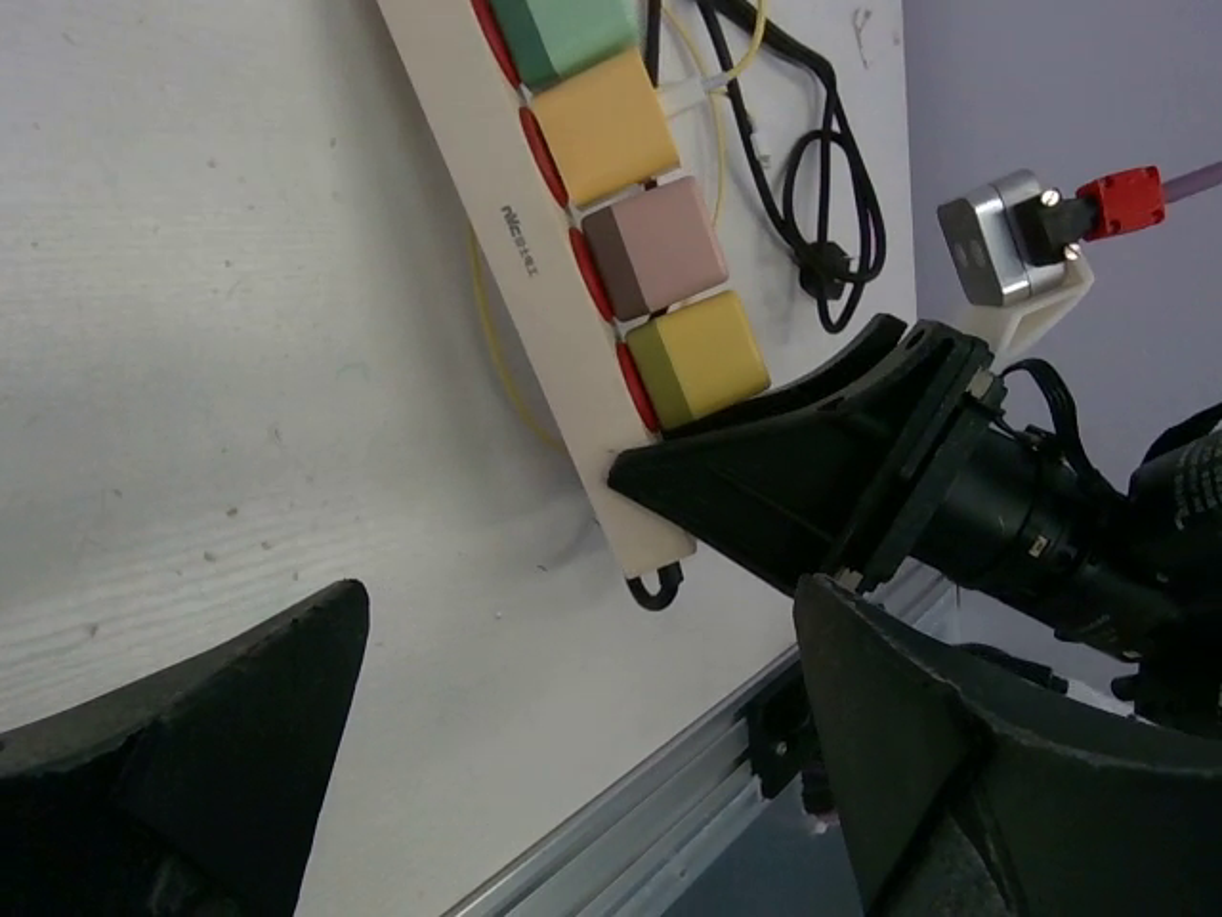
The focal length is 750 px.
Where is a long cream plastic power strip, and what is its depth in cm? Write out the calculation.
Pixel: (472, 106)
Edge pixels: (502, 292), (576, 261)
Span in pixels = √((576 − 502)² + (292 − 261)²) = 80 px
Real span ≈ 2.8 cm
Distance from the camera = focal length × real span / span in pixels = 750 × 2.8 / 80 = 26.2 cm
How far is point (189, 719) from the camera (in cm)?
8.5
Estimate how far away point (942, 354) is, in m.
0.227
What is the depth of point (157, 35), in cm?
22.1
